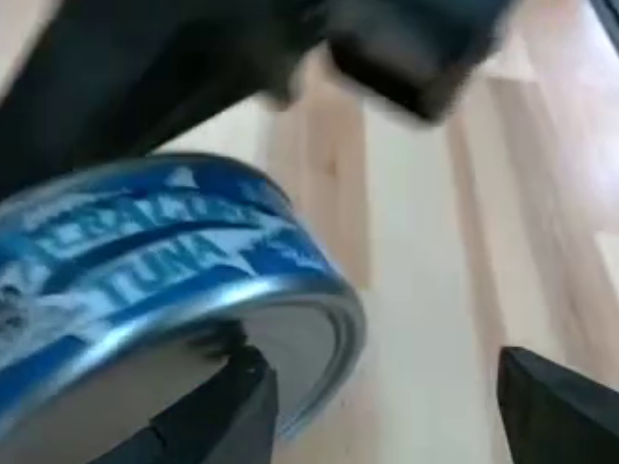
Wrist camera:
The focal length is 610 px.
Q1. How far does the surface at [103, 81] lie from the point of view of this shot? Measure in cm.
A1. 9.5 cm

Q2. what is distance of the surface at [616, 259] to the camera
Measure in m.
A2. 0.216 m

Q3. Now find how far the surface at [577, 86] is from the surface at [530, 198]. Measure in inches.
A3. 3.7 in

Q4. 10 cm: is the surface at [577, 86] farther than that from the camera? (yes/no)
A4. yes

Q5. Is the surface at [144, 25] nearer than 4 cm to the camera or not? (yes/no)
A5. no

